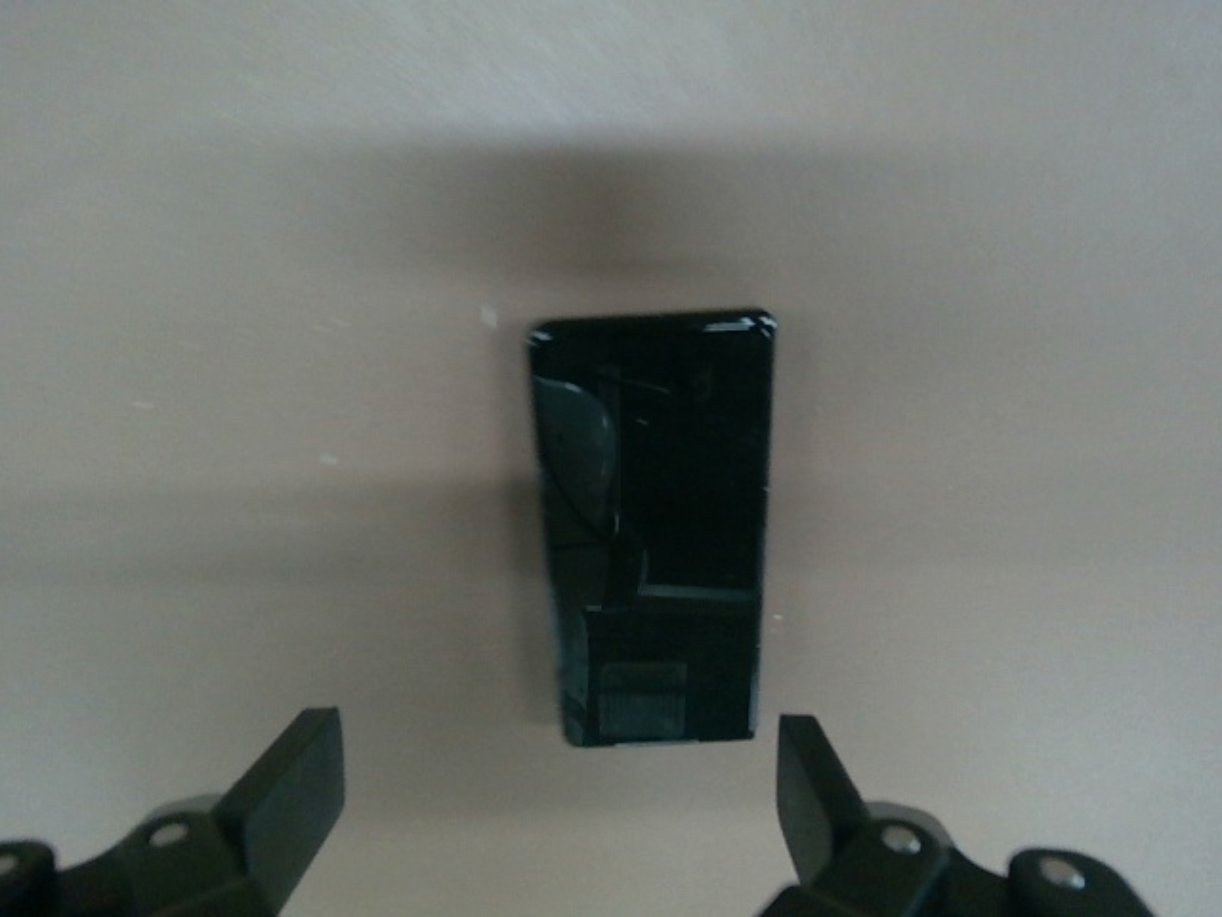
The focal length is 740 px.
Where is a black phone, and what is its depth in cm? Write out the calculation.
Pixel: (652, 402)
Endpoints: (544, 532), (765, 523)
Size in the image = √((765 - 544)² + (532 - 523)²) = 221 px
Real size ≈ 7.0 cm
Depth = focal length · real size / size in the image = 740 · 7.0 / 221 = 23.4 cm
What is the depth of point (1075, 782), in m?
0.31
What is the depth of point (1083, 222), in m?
0.21
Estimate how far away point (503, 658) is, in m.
0.27
